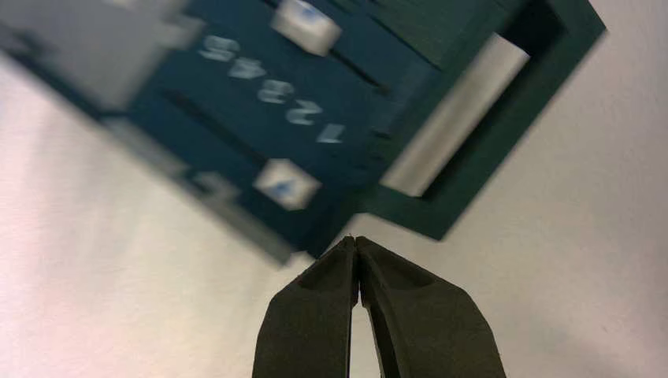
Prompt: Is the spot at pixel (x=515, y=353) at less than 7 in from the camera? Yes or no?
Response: No.

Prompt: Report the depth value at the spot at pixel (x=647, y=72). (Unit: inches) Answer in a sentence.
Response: The range from the camera to the spot at pixel (x=647, y=72) is 9.4 in.

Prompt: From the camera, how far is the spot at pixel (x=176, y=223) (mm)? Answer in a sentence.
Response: The camera is separated from the spot at pixel (x=176, y=223) by 241 mm.

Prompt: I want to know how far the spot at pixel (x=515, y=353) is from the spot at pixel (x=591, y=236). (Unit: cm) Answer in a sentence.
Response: The actual distance between the spot at pixel (x=515, y=353) and the spot at pixel (x=591, y=236) is close to 10.1 cm.

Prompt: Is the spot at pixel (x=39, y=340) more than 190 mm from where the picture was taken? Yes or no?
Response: Yes.

